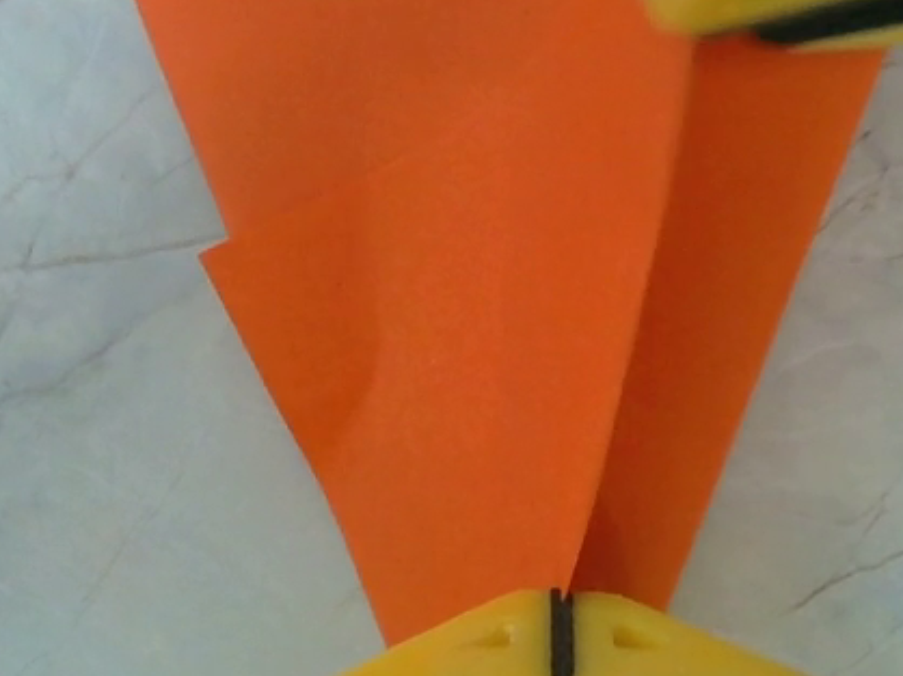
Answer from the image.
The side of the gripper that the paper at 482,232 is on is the left.
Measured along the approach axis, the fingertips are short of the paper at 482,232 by 0.034 m.
